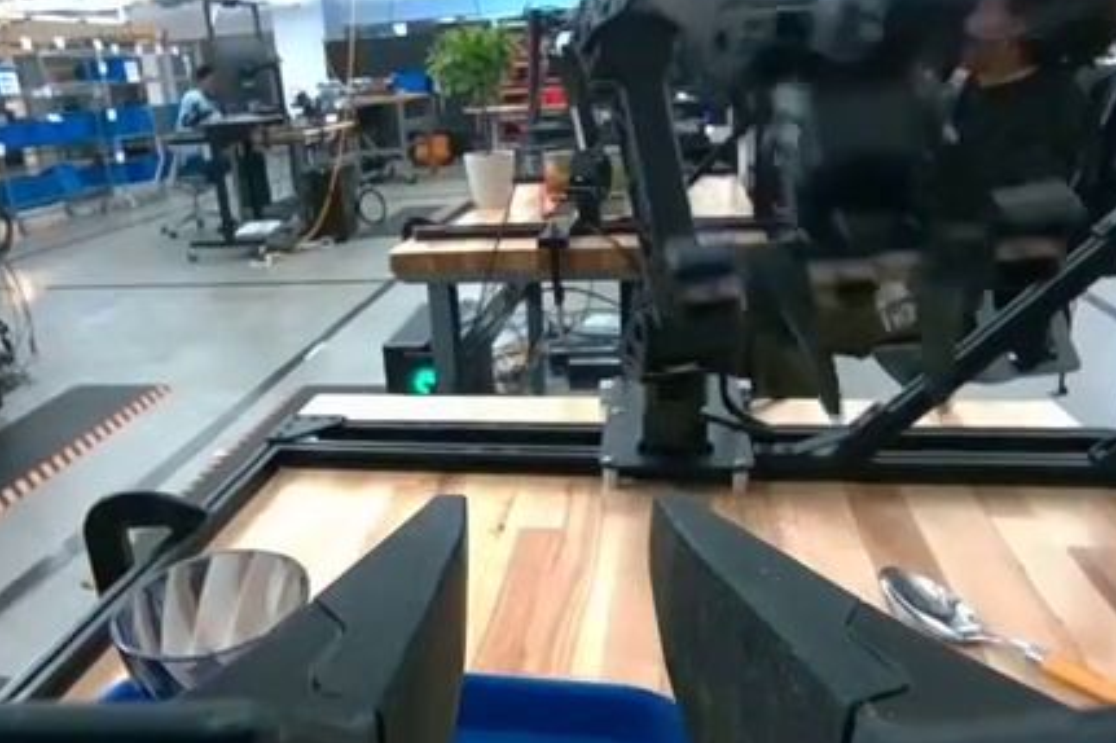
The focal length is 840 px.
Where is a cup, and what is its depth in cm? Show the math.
Pixel: (203, 612)
Opposite edges: (127, 669), (274, 554)
Size in pixels = sqrt((274 - 127)**2 + (669 - 554)**2) = 187 px
Real size ~ 8.5 cm
Depth = focal length * real size / size in pixels = 840 * 8.5 / 187 = 38.2 cm
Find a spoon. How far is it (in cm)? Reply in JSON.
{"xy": [928, 604], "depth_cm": 51.9}
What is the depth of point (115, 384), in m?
3.611
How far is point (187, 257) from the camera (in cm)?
570.5
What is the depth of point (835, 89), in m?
0.400
